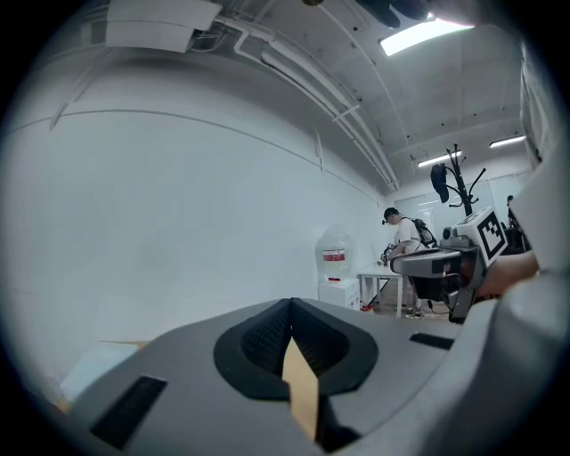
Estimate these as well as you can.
Between point (191, 139) and point (355, 188), which is at greater depth?
=> That's point (355, 188).
How far does the camera sit from point (251, 146)? Roughly is fine.
=> I'd estimate 986 mm.
Taking point (407, 269) as the reference, how far behind it is point (391, 122) in depth? Roughly is fine.
=> It's 1929 mm farther away.
For this image, determine the depth of point (179, 279). Roughly is fine.
=> Maybe 560 mm.
Judging from the image, how far is point (251, 146) from point (191, 139)? Roughly is fine.
=> The distance is about 462 mm.
distance point (391, 122) and point (355, 188)
Roughly is fine.
=> approx 1997 mm
Distance of point (208, 132) relative to point (179, 279)? Roughly is fine.
=> Roughly 982 mm.
Tell me the distance from the camera to point (208, 132). Roughly is fine.
=> Around 765 mm.
